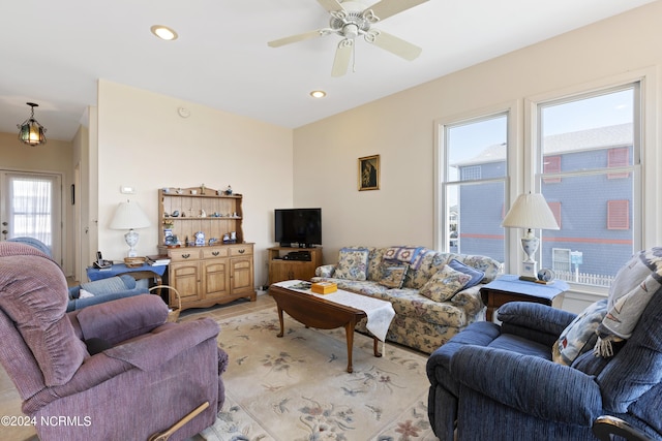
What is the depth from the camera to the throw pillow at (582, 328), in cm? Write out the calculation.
Opposite edges: (607, 302), (552, 360)
Actual size parallel to the image plane: about 36.7 cm
Apparent size = sqrt((607 - 552)^2 + (360 - 302)^2) = 80 px
Focal length: about 300 px
Distance = focal length * actual size / apparent size = 300 * 36.7 / 80 = 137.6 cm
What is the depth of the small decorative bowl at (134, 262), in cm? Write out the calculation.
Opposite edges: (124, 262), (145, 261)
Actual size parallel to the image plane: about 23.9 cm
Apparent size = sqrt((145 - 124)^2 + (262 - 261)^2) = 21 px
Distance = focal length * actual size / apparent size = 300 * 23.9 / 21 = 341.4 cm
